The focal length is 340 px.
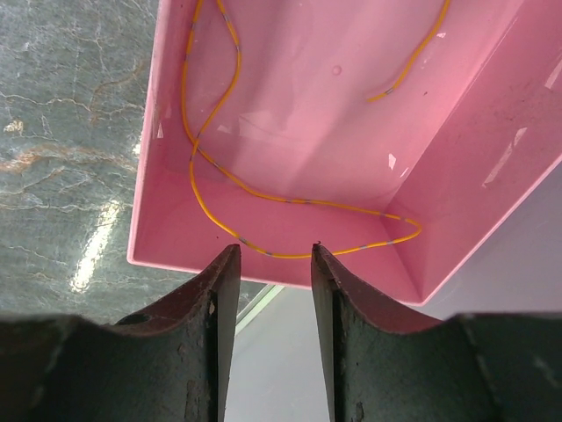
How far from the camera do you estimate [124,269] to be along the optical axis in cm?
24.8

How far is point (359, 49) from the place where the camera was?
0.539 ft

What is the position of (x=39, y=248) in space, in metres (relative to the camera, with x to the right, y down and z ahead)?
(-0.160, 0.025, 0.227)

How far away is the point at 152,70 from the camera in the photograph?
96 mm

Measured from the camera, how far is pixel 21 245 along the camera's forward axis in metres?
0.224

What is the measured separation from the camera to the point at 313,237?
0.192 m

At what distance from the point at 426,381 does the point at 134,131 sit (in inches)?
7.10

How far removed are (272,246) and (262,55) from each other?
0.092 metres

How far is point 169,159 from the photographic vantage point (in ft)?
0.615

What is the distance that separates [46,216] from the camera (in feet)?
0.694

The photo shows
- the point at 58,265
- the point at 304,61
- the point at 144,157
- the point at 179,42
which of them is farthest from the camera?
the point at 58,265

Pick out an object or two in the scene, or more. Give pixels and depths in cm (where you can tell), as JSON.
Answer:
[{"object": "pink box", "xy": [492, 158], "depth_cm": 15.9}, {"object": "cable", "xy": [307, 202]}]

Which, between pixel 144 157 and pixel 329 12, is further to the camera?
pixel 329 12

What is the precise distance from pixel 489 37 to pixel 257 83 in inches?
4.55

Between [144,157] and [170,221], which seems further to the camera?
[170,221]

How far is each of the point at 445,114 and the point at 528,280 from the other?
0.310ft

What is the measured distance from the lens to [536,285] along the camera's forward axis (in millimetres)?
158

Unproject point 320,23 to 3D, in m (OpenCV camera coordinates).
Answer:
(0.019, -0.086, 0.156)
